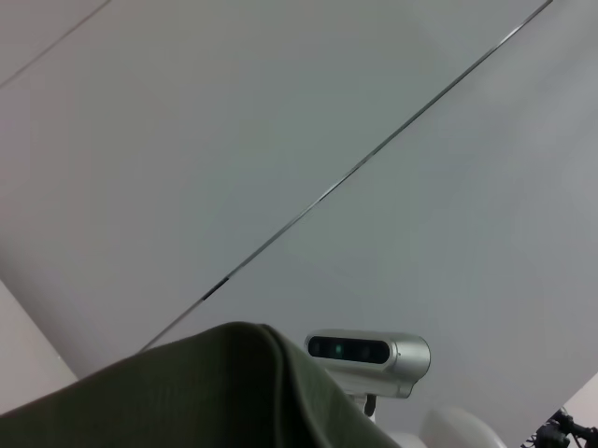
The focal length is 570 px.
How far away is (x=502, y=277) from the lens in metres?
0.716

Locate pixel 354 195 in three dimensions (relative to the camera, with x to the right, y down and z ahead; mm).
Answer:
(79, -42, 725)

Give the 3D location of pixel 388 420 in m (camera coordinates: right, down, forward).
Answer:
(0.115, 0.234, 0.694)

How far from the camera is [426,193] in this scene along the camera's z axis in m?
0.726

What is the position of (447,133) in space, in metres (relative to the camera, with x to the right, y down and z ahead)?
(0.198, -0.122, 0.736)

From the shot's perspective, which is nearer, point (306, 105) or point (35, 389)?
point (35, 389)

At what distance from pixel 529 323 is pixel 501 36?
0.372 m

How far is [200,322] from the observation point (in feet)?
2.302

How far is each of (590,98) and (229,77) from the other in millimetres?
469

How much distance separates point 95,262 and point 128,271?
1.64 inches

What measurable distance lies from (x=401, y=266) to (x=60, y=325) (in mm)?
425

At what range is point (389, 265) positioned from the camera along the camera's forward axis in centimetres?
71.4

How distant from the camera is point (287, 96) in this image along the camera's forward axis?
0.740 metres

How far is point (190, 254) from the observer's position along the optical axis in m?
0.713

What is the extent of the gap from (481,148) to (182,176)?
15.12 inches

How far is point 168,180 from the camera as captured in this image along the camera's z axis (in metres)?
0.725

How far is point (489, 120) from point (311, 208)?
0.840 ft

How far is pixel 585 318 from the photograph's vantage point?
0.713m

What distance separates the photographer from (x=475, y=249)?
2.359 feet

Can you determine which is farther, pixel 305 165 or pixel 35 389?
pixel 305 165
